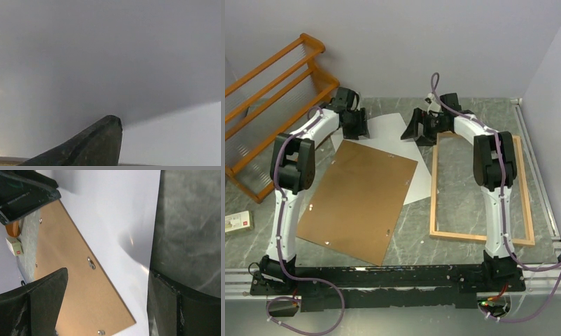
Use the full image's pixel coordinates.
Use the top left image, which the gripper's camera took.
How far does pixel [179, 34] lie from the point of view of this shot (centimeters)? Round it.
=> 14 cm
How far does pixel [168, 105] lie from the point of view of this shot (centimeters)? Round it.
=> 15 cm
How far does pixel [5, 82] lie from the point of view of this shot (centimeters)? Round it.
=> 14 cm
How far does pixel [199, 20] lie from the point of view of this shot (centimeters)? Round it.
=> 14 cm
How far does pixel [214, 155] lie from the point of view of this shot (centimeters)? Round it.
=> 17 cm
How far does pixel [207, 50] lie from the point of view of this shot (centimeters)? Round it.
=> 15 cm
